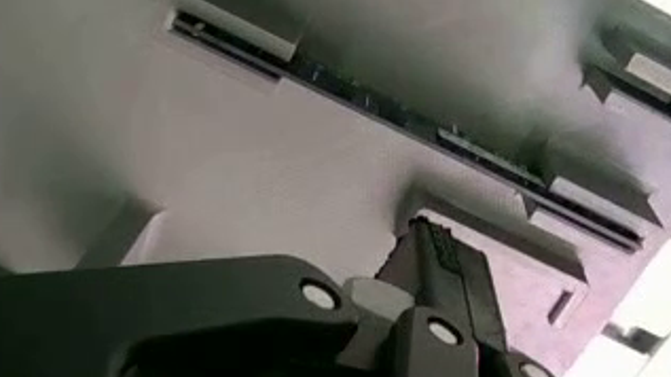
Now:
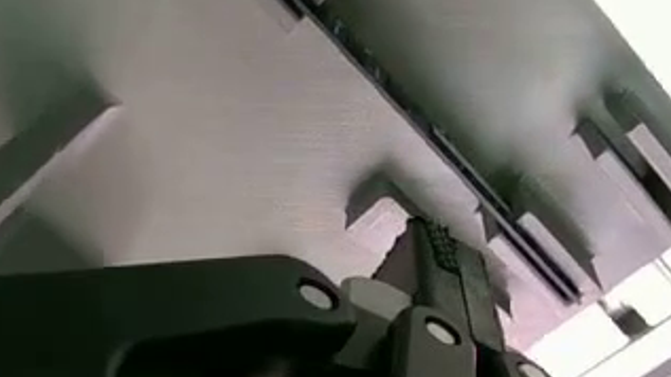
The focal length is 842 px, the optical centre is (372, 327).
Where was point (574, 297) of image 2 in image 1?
[636, 244]
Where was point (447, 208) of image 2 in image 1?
[490, 198]
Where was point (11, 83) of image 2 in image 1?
[68, 222]
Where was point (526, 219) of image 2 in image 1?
[557, 184]
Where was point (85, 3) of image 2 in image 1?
[103, 132]
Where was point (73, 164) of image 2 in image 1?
hidden
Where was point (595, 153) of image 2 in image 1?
[603, 98]
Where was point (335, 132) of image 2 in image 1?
[357, 165]
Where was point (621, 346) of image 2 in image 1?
out of view
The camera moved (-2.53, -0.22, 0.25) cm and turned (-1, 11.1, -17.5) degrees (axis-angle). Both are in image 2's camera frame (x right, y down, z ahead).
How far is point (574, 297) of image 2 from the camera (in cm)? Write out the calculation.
Same point in image 1: (636, 244)
Lens distortion: small
Corrected for the turn = (636, 244) rotated by (1, -11.1, 17.5) degrees = (482, 289)
Parallax in x = 482 - 574 = -92 px
Pixels from centre = 482 - 372 = 110 px
Depth = (focal length · move right - pixels from centre · move ahead) / parallax = (842 · (-2.53) - 110 · 0.25) / (-92) = (-2130.26 - 27.5) / (-92) = -2157.76 / (-92) = 23.5 cm
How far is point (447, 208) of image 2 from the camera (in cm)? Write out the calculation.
Same point in image 1: (490, 198)
Lens distortion: small
Corrected for the turn = (490, 198) rotated by (1, -11.1, 17.5) degrees = (364, 201)
Parallax in x = 364 - 447 = -83 px
Pixels from centre = 364 - 372 = -8 px
Depth = (focal length · move right - pixels from centre · move ahead) / parallax = (842 · (-2.53) - (-8) · 0.25) / (-83) = (-2130.26 - (-2)) / (-83) = -2128.26 / (-83) = 25.6 cm
